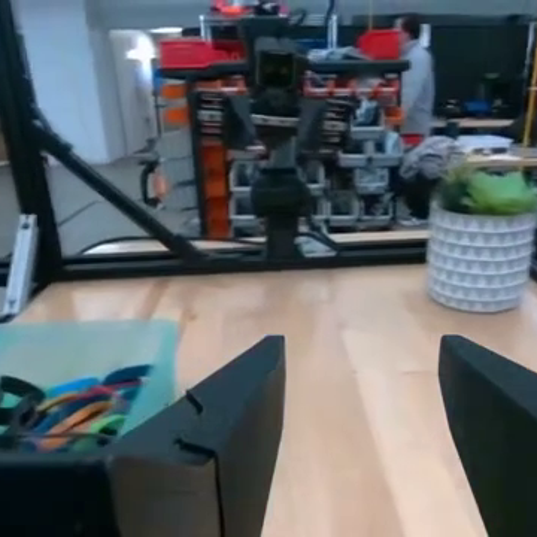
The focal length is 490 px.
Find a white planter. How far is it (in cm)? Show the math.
Pixel: (479, 245)
Opposite edges: (427, 256), (529, 264)
Span in the image = √((529 - 427)² + (264 - 256)²) = 102 px
Physical span ≈ 12.5 cm
Depth = focal length × physical span / span in the image = 490 × 12.5 / 102 = 60.0 cm
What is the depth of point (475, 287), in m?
0.595
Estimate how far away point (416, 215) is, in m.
2.511
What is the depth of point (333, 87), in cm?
221.7
